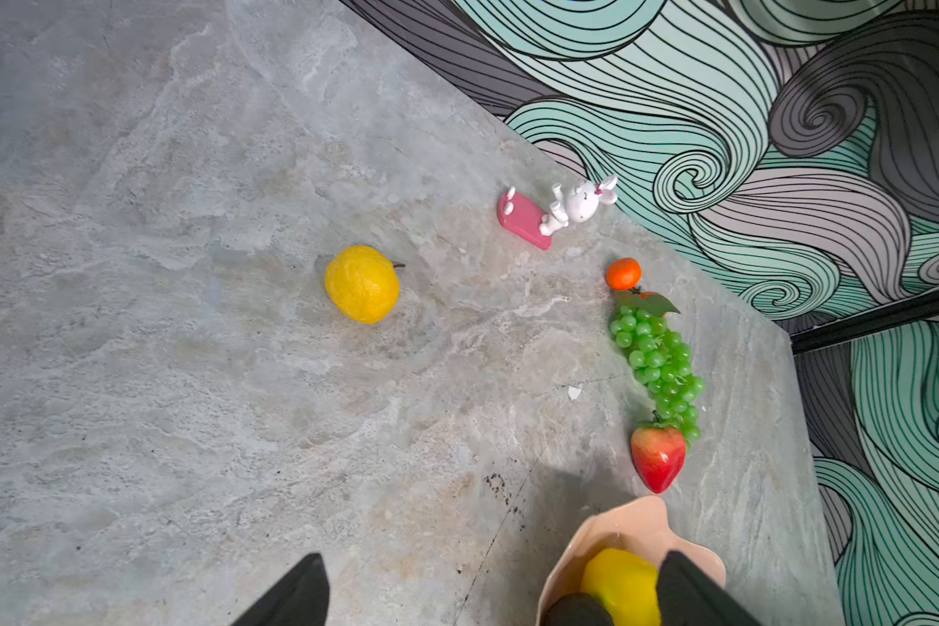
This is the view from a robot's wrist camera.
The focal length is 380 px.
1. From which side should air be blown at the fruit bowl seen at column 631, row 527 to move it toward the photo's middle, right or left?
Right
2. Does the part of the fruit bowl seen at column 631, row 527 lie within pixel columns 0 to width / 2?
No
